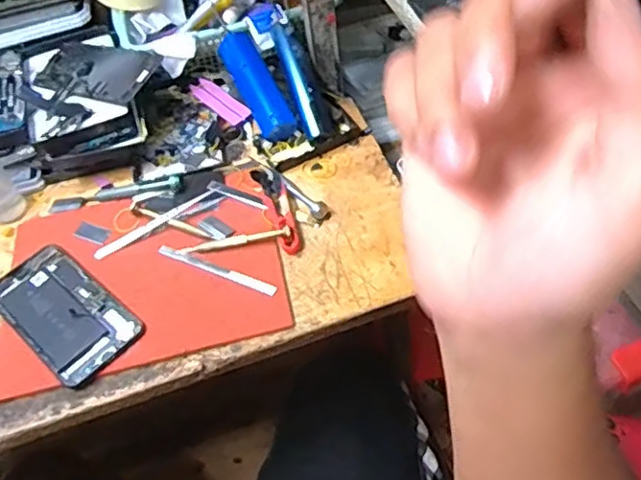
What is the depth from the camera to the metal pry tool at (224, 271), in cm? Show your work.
Edges: (159, 248), (276, 292)
Real span across the line of sight: about 11.6 cm
Span in pixels = sqrt((276 - 159)^2 + (292 - 248)^2) = 125 px
Focal length: about 640 px
Depth = focal length * real span / span in pixels = 640 * 11.6 / 125 = 59.4 cm
